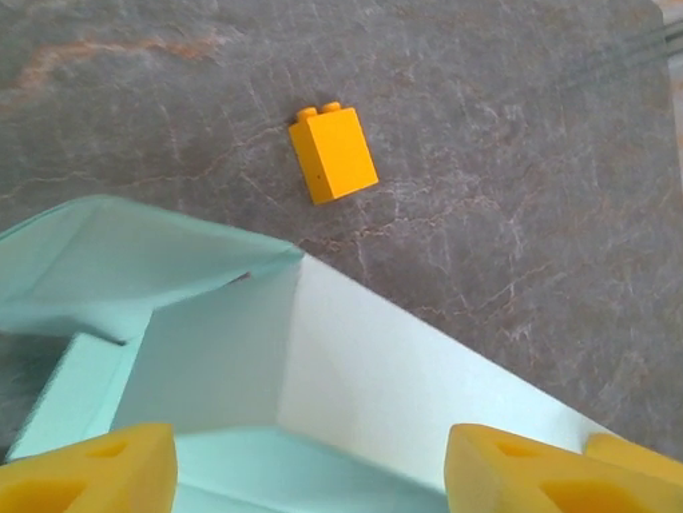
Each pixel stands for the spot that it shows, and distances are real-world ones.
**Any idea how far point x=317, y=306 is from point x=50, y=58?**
Looks like 5.6 inches.

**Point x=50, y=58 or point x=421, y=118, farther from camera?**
point x=421, y=118

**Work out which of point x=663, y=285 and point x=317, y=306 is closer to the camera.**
That would be point x=317, y=306.

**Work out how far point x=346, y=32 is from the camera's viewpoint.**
11.0 inches.

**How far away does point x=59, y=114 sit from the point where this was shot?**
I'd estimate 7.0 inches.

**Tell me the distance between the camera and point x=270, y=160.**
Its depth is about 9.3 inches.

